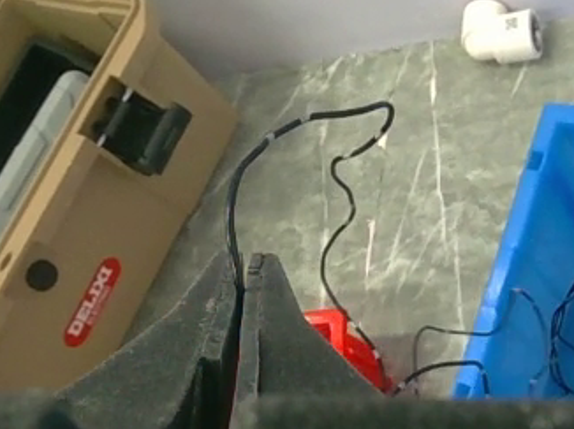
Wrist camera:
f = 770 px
With x increasing rightward, is the step dx from the white fitting to the image centre positive? -> No
Would a small pan to the left move the white fitting closer to the edge of the picture? -> Yes
